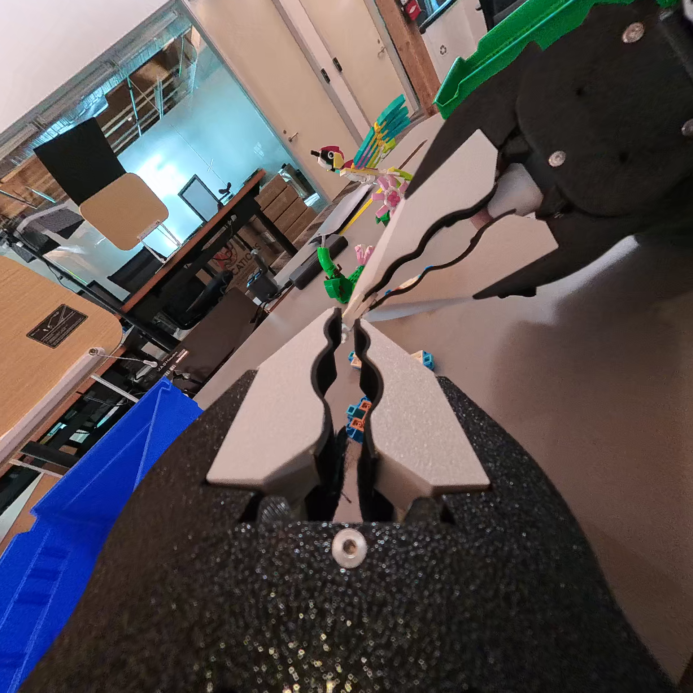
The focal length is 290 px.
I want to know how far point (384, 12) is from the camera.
270.5cm
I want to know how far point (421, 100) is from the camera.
314.3cm
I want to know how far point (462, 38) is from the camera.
329.5cm
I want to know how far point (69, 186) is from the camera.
119.8cm
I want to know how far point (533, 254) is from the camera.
13.3cm
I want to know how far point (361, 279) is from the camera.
16.5cm
